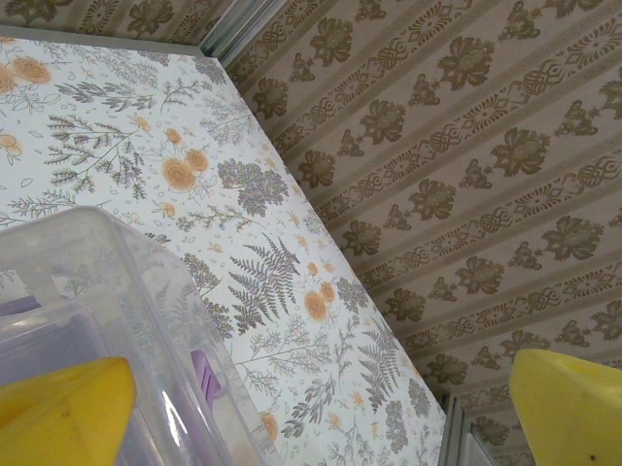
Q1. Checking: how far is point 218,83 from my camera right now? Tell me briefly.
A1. Close to 57.1 centimetres.

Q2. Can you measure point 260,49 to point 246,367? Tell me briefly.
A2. 49.2 centimetres

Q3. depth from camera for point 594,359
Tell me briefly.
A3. Roughly 55.9 centimetres from the viewpoint.

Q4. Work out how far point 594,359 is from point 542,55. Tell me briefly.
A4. Roughly 44.1 centimetres.

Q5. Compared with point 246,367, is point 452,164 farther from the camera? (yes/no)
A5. Yes.

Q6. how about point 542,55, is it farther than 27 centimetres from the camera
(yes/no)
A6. Yes.

